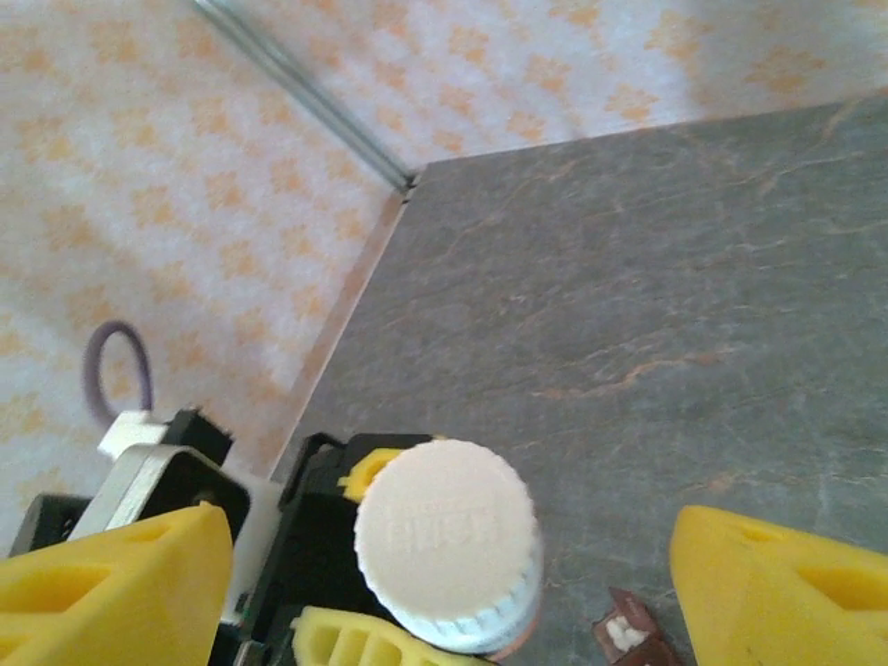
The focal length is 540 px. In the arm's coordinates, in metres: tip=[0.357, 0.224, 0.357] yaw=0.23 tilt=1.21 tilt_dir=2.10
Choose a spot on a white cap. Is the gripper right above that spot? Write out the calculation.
White cap: pixel (448, 547)
Going straight down, the gripper lands at: (539, 565)
Error right in the image ≈ -0.017 m
Error up in the image ≈ 0.004 m
Image right, in the arm's axes = (cos(yaw), sin(yaw)) = (cos(0.23), sin(0.23)) = (0.974, 0.228)
Image up, in the arm's axes = (-sin(yaw), cos(yaw)) = (-0.228, 0.974)
Move = error right × image right + error up × image up = -0.017 × (0.974, 0.228) + 0.004 × (-0.228, 0.974) = (-0.017, 0.000) m
Target = tip + move = (0.357, 0.224) + (-0.017, 0.000) = (0.340, 0.224) m
Length of the move = √((-0.017)² + 0.000²) = 0.017 m
Lined up (within 0.02 m)? 0.017 < 0.02, so yes
